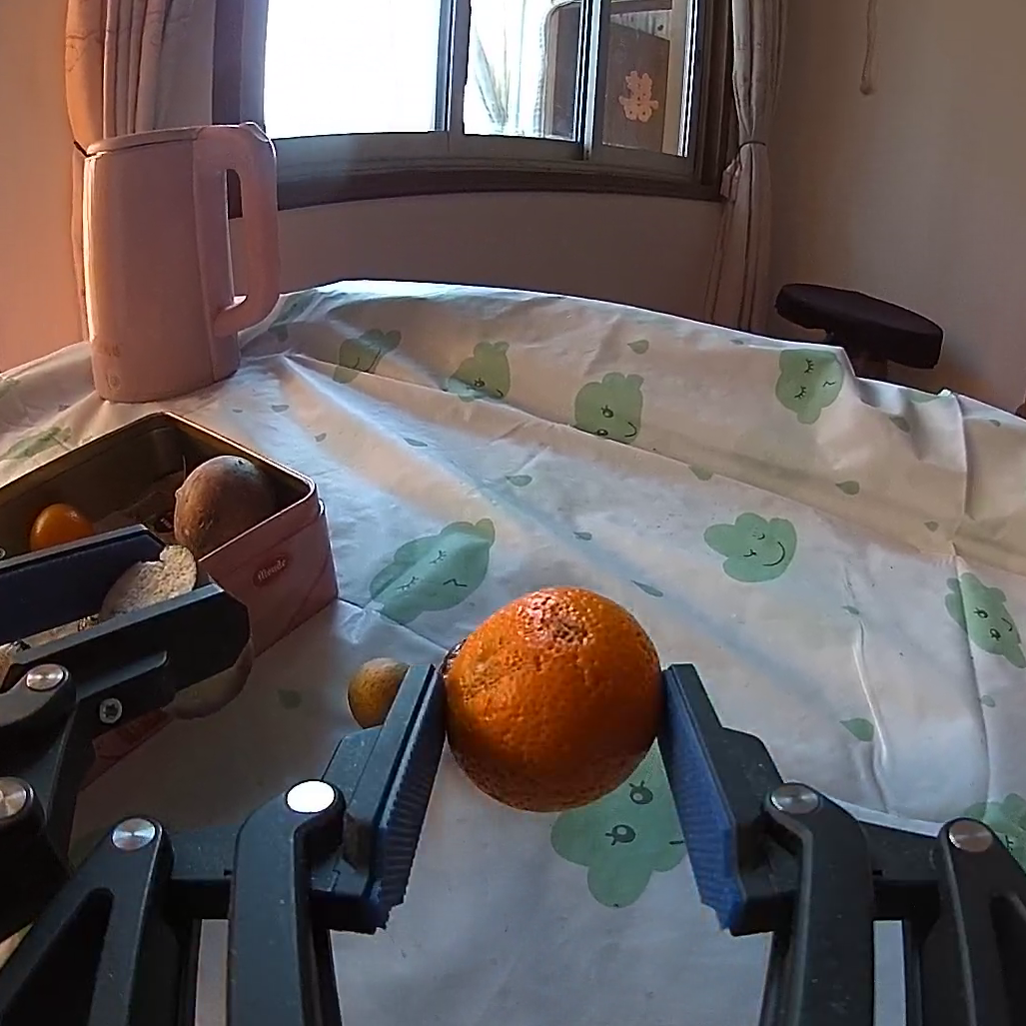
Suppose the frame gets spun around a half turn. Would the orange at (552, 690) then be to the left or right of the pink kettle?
Left
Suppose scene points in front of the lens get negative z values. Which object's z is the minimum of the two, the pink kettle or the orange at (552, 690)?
The pink kettle
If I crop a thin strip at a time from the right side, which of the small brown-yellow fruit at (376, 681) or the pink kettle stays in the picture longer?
The pink kettle
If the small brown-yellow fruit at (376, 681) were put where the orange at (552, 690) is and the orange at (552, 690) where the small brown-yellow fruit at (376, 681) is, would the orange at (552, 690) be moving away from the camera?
Yes
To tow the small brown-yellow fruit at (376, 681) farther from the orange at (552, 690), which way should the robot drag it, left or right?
Left
